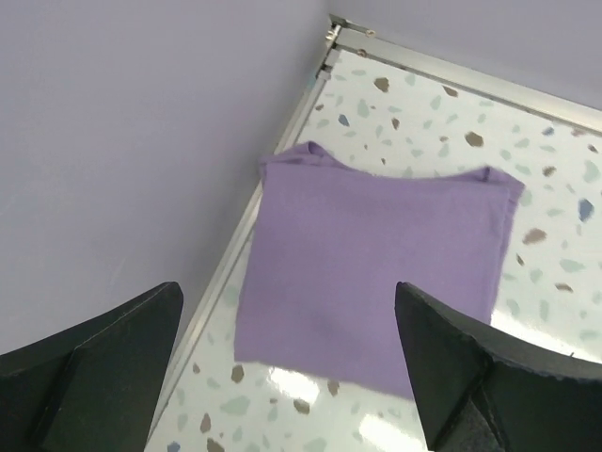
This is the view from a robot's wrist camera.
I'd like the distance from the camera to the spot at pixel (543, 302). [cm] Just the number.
34.5
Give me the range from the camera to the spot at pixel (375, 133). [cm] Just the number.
39.9
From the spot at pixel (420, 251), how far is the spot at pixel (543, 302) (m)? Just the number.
0.121
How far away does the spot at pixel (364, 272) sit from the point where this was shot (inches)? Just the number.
15.0
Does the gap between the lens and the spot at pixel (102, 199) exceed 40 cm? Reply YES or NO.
NO
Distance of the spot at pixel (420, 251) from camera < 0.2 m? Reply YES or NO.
NO
